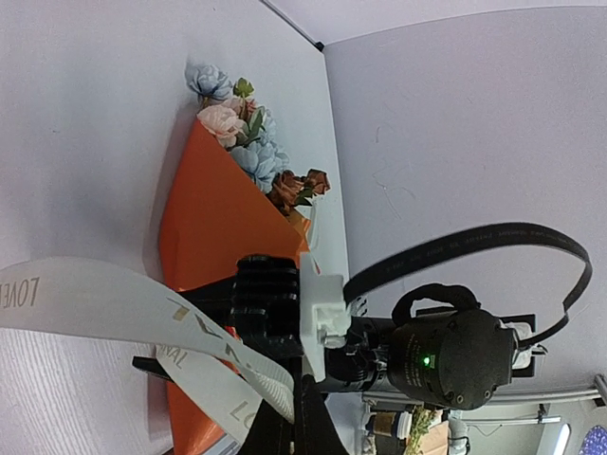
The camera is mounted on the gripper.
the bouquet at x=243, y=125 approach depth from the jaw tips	34 centimetres.
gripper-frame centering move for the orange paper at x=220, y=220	Left 7 centimetres, down 4 centimetres.
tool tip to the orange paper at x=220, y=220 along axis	22 centimetres.
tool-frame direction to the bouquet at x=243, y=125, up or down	Up.
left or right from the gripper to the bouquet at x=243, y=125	Left.
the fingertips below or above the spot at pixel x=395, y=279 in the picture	Below.
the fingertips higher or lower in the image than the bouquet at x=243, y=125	Lower.
